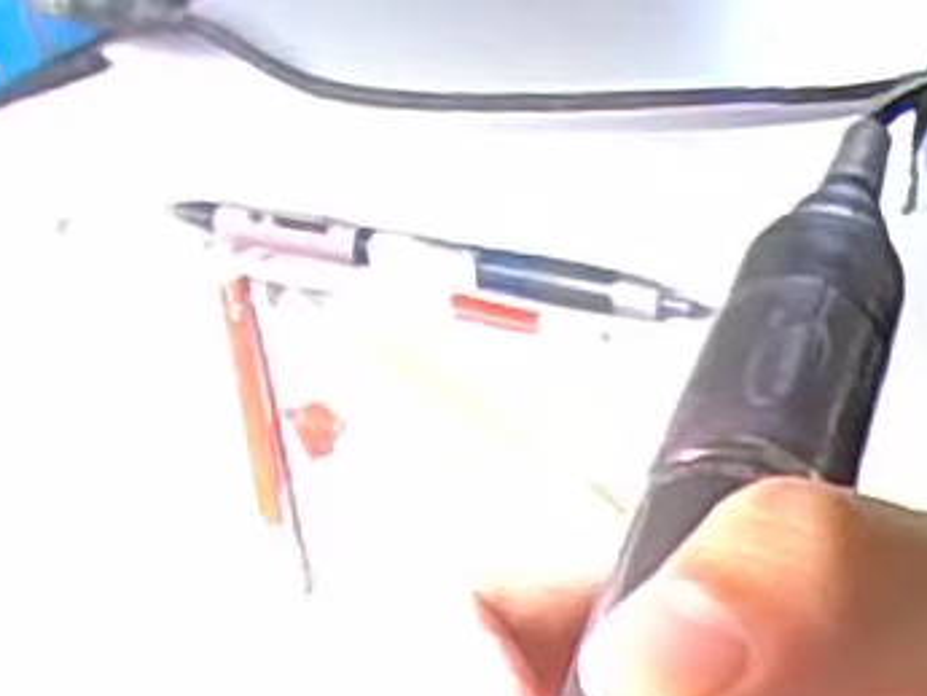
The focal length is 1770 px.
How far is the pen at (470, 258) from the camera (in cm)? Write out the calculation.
Edges: (180, 219), (714, 311)
Real size across the view ≈ 13.3 cm
Apparent size = sqrt((714 - 180)^2 + (311 - 219)^2) = 542 px
Depth = focal length * real size / apparent size = 1770 * 13.3 / 542 = 43.4 cm
